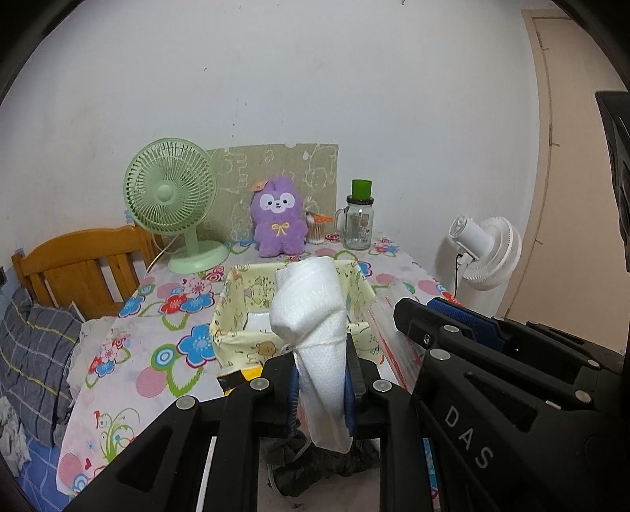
Q: If the green desk fan were dragged vertically to the bottom of the photo, would the bottom-right quarter contain it?
A: No.
Q: If the purple plush rabbit and the green desk fan were slid sideways until both sat on one line of sight from the camera, which would block the view of the other, the purple plush rabbit or the green desk fan?
A: The green desk fan.
Q: Suppose the robot is aiming for the purple plush rabbit but is positioned above the green desk fan by mistake. To fix this, should it move right or left?
A: Right.
Q: If the only one of the green desk fan and the purple plush rabbit left unmoved is the one nearest the lens, is the green desk fan left unmoved?
A: Yes.
